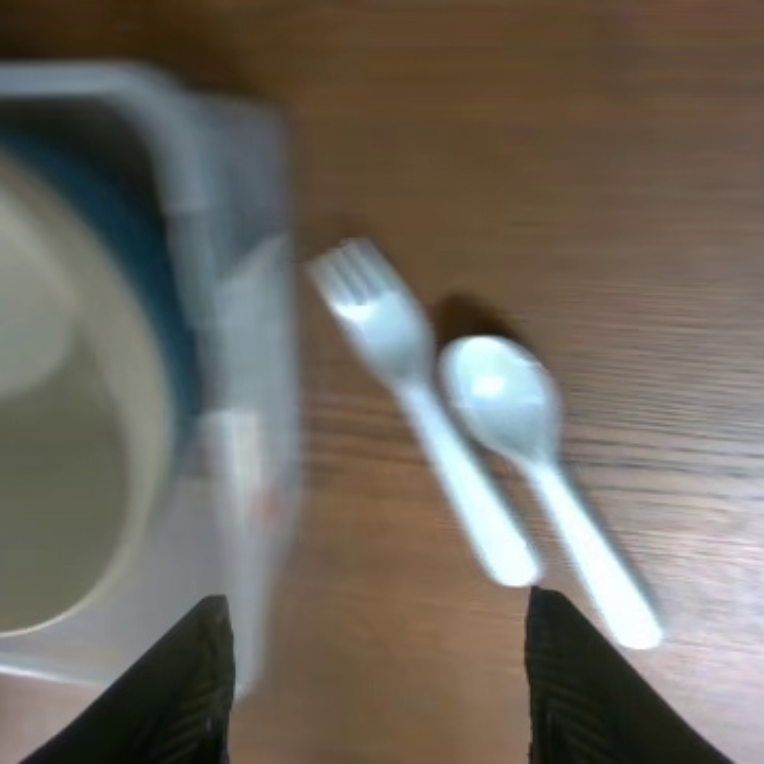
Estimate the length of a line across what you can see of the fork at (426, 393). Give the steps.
Physical size ≈ 16.0 cm
Opposite edges: (338, 246), (536, 578)
Size in the image = √((536 − 338)² + (578 − 246)²) = 387 px
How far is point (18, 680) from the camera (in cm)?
39.7
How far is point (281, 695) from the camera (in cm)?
35.6
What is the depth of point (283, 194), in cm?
24.6
